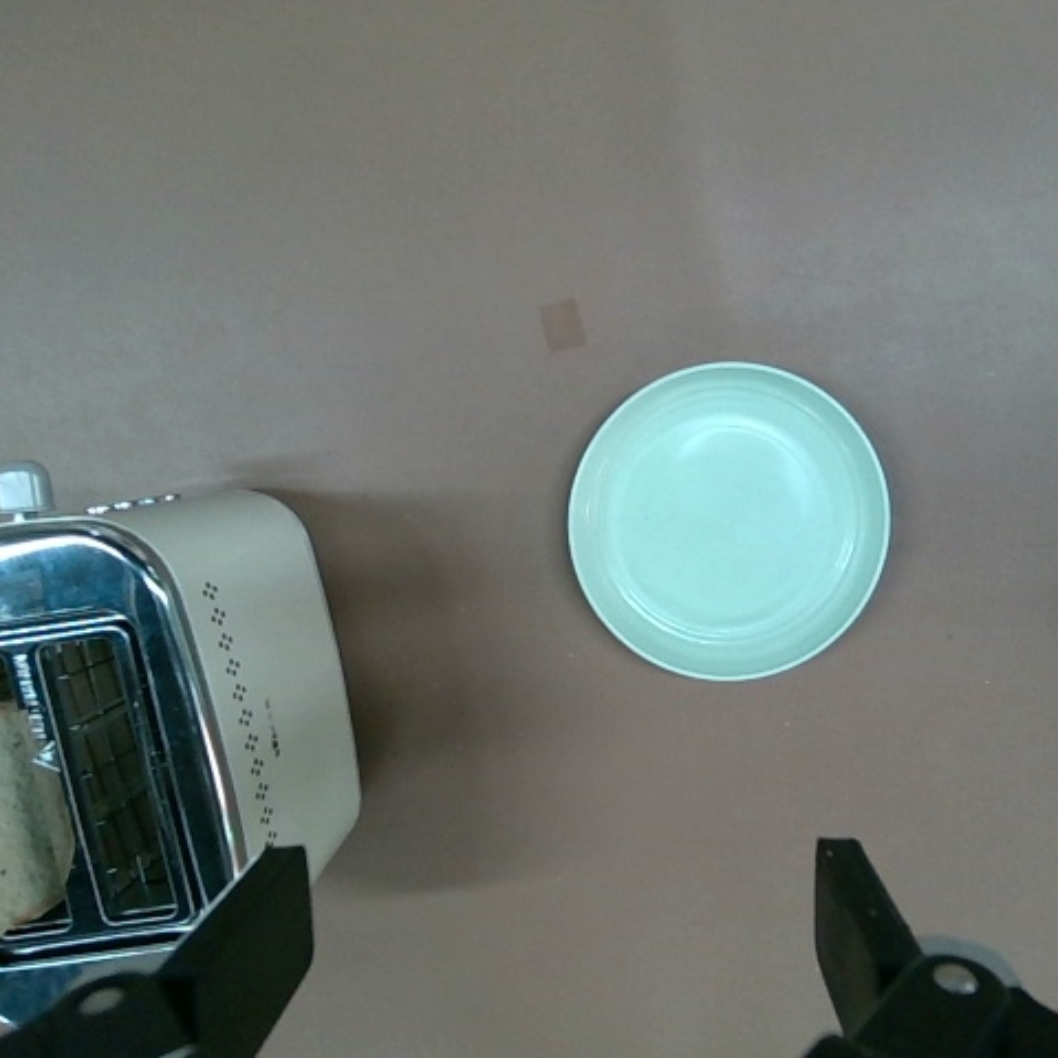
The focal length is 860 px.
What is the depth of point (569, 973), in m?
0.602
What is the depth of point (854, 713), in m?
0.570
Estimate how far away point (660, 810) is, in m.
0.583
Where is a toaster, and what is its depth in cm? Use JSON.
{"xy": [241, 662], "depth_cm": 42.7}
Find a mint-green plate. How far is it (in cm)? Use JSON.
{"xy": [728, 519], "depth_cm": 54.6}
